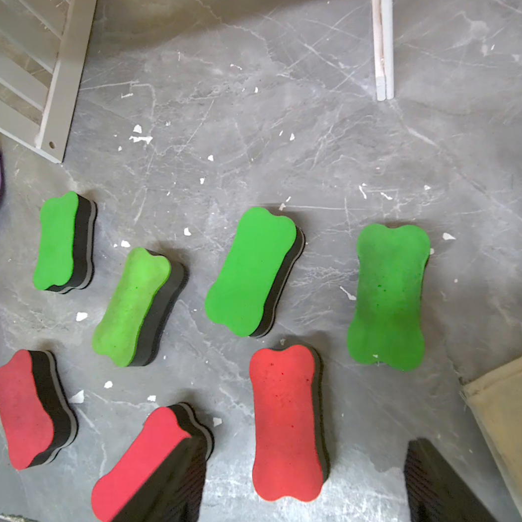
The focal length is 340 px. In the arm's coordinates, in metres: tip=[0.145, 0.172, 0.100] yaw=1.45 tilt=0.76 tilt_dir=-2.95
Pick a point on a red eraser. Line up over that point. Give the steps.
Red eraser: at (290, 469)
Going straight down, the gripper lands at: (350, 410)
Gap right in the picture ≈ -0.029 m
Gap up in the picture ≈ -0.026 m
Picture right, in the arm's axes = (cos(yaw), sin(yaw)) = (cos(1.45), sin(1.45)) = (0.121, 0.993)
Picture up, in the arm's axes = (-sin(yaw), cos(yaw)) = (-0.993, 0.121)
Move = gap right × picture right + gap up × picture up = -0.029 × (0.121, 0.993) + (-0.026) × (-0.993, 0.121) = (0.022, -0.032) m
Goal = tip + move = (0.145, 0.172) + (0.022, -0.032) = (0.167, 0.140) m
Length of the move = √(0.022² + (-0.032)²) = 0.039 m
Lined up before moving (within 0.02 m)? 0.039 ≥ 0.02, so no
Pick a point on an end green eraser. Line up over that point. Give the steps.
End green eraser: at (68, 212)
Going straight down, the gripper lands at: (350, 410)
Gap right in the picture ≈ -0.213 m
Gap up in the picture ≈ 0.125 m
Picture right, in the arm's axes = (cos(yaw), sin(yaw)) = (cos(1.45), sin(1.45)) = (0.121, 0.993)
Picture up, in the arm's axes = (-sin(yaw), cos(yaw)) = (-0.993, 0.121)
Move = gap right × picture right + gap up × picture up = -0.213 × (0.121, 0.993) + 0.125 × (-0.993, 0.121) = (-0.150, -0.196) m
Goal = tip + move = (0.145, 0.172) + (-0.150, -0.196) = (-0.005, -0.024) m
Length of the move = √((-0.150)² + (-0.196)²) = 0.247 m
Lined up before moving (within 0.02 m)? 0.247 ≥ 0.02, so no
